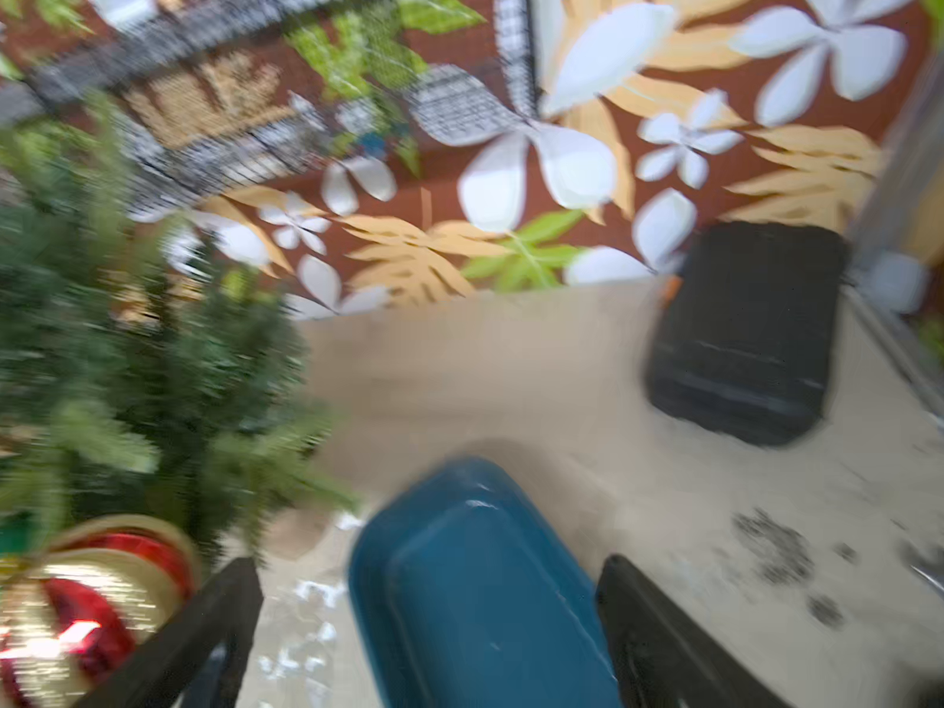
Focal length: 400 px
The black case near [736, 372]: still ahead of the fingertips after they advance 10 cm in the direction they face? -> yes
Side offset from my fingertips to the black case near [736, 372] in centimetres? -> 27.2 cm right, roughly.
